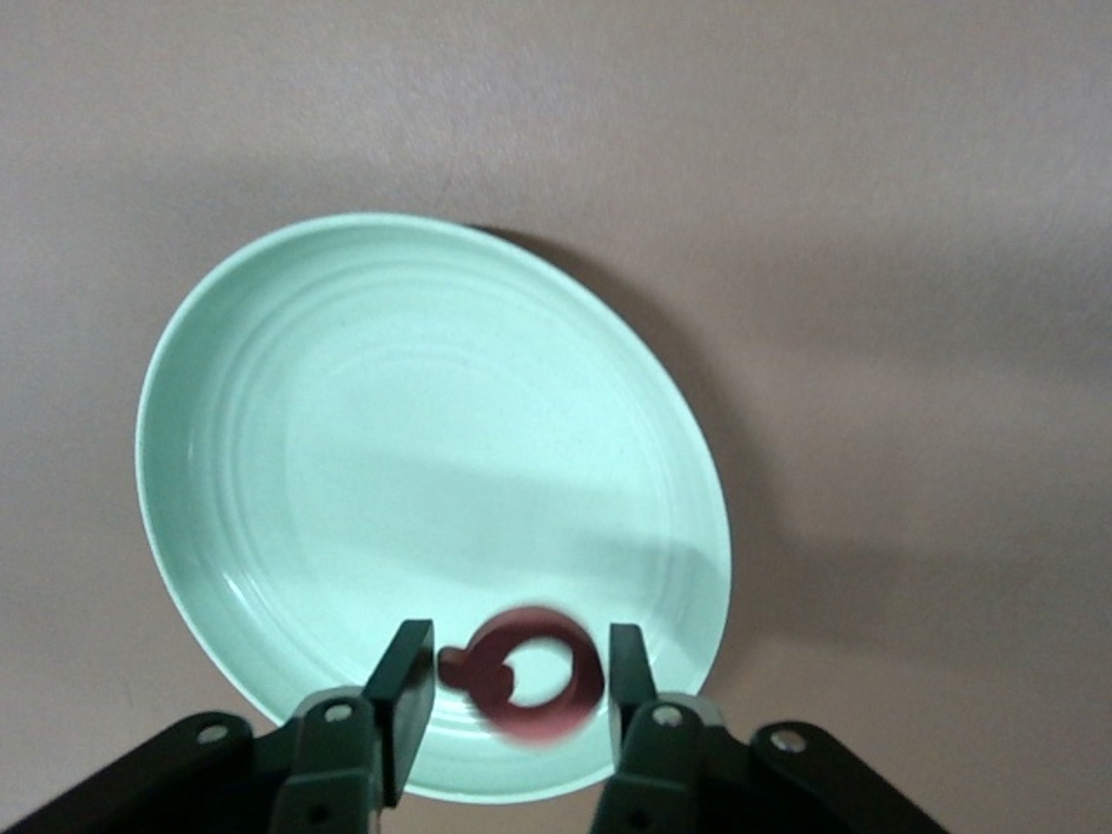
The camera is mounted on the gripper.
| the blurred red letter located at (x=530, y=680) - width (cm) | 3.2 |
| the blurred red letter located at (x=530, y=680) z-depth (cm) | 23.4 |
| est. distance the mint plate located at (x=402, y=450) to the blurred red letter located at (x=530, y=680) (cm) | 9.1 |
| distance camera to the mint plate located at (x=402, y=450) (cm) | 22.6 |
